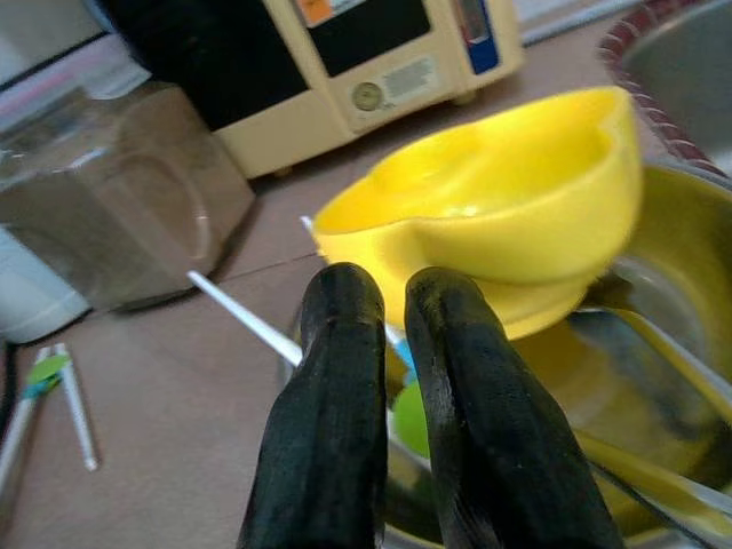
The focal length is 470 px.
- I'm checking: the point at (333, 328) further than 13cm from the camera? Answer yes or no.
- No
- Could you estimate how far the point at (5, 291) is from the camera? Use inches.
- Approx. 12.6in
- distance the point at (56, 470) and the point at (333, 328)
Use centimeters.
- Approx. 23.8cm
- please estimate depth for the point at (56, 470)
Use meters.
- Approx. 0.233m
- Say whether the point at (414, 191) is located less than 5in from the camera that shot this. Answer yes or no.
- No
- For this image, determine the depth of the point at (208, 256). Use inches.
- Approx. 11.4in
